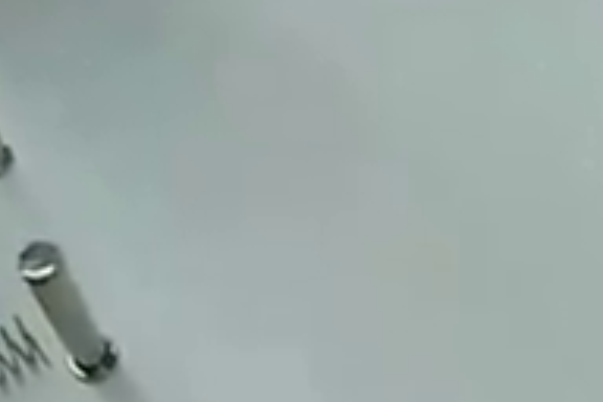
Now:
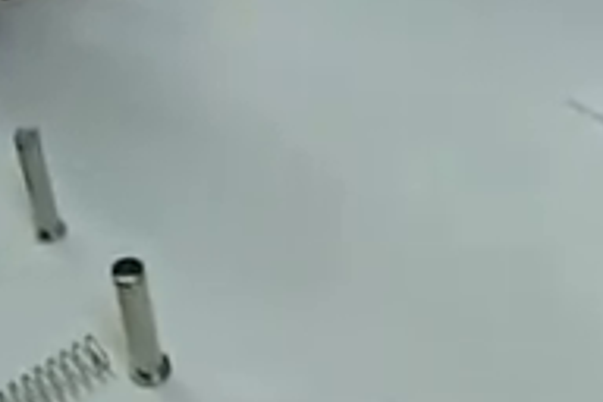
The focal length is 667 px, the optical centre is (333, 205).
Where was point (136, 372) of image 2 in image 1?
[75, 363]
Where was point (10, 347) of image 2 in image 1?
out of view
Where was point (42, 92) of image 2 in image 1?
out of view
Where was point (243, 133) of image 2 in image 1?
[240, 33]
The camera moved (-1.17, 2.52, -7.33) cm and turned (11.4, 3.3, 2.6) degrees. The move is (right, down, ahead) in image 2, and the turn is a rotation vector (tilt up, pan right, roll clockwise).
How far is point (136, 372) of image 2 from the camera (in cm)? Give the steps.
Same point in image 1: (75, 363)
Lens distortion: too large to triangulate
Depth by eye ≈ 24.9 cm
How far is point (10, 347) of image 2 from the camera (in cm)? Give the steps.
Same point in image 1: out of view, so can't triangulate
Depth by eye ≈ 25.6 cm
